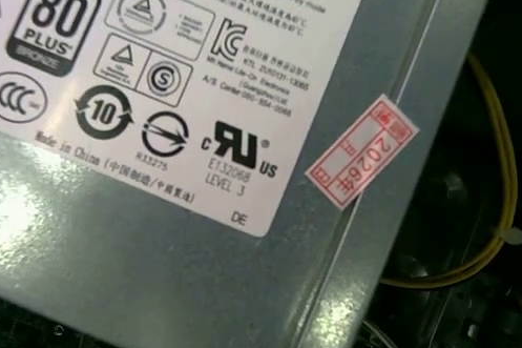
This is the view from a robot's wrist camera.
In the frame, is the sticker to the right or to the left of the power supply?

right

To place the power supply at the sticker, would a person move it down or up in the picture?

up

